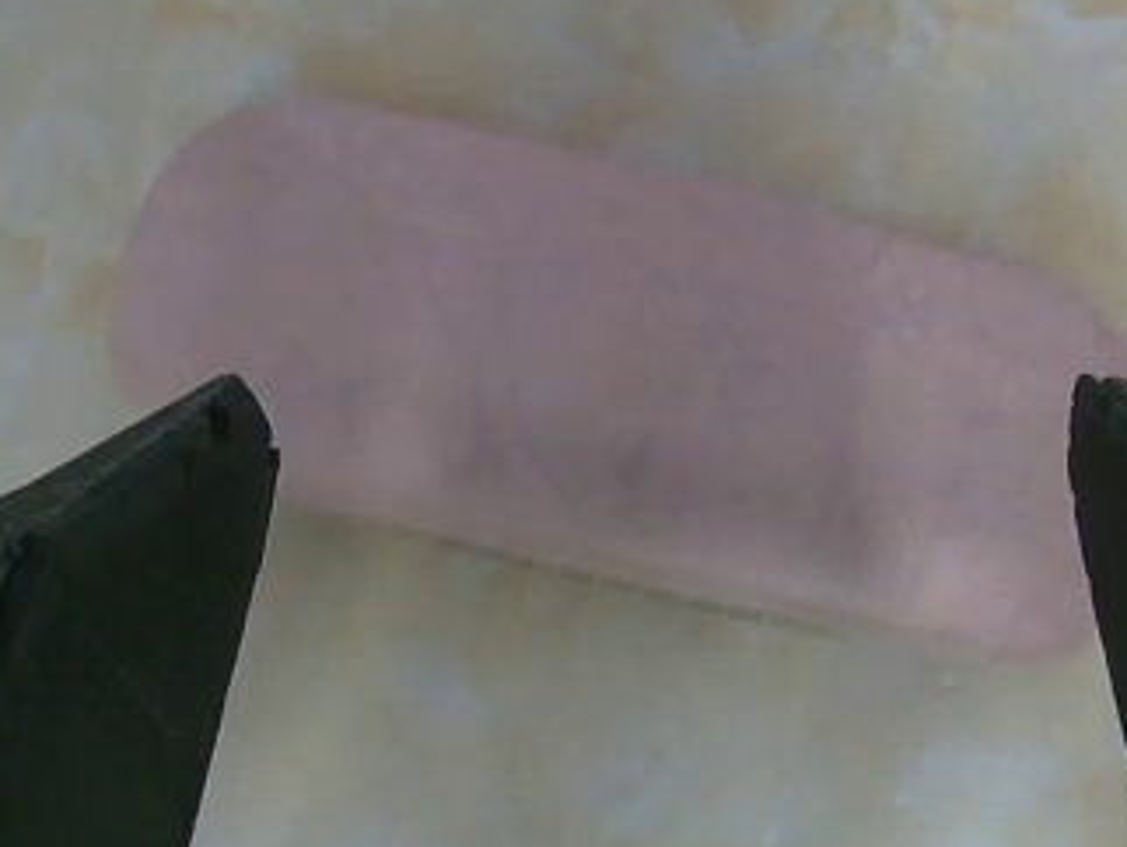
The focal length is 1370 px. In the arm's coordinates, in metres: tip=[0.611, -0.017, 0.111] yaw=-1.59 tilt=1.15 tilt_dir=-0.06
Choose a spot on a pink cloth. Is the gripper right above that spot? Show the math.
Pink cloth: pixel (708, 393)
Where the gripper would land: (641, 479)
Offset right in the picture ≈ 0.011 m
Offset up in the picture ≈ 0.013 m
Picture right, in the arm's axes = (cos(yaw), sin(yaw)) = (cos(-1.59), sin(-1.59)) = (-0.019, -1.000)
Picture up, in the arm's axes = (-sin(yaw), cos(yaw)) = (1.000, -0.019)
Move = offset right · picture right + offset up · picture up = 0.011 · (-0.019, -1.000) + 0.013 · (1.000, -0.019) = (0.013, -0.011) m
Goal = tip + move = (0.611, -0.017) + (0.013, -0.011) = (0.624, -0.028) m
Distance to move = √(0.013² + (-0.011)²) = 0.017 m
Lined up (within 0.02 m)? 0.017 < 0.02, so yes
